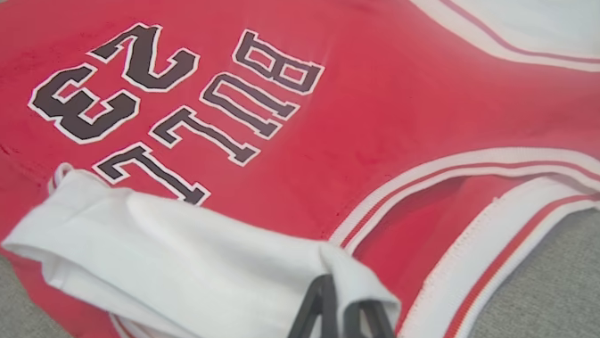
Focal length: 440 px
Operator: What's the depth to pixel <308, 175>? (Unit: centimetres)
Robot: 19.6 cm.
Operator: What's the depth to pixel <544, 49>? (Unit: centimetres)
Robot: 22.7 cm.
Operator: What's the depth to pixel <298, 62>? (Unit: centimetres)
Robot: 25.2 cm.
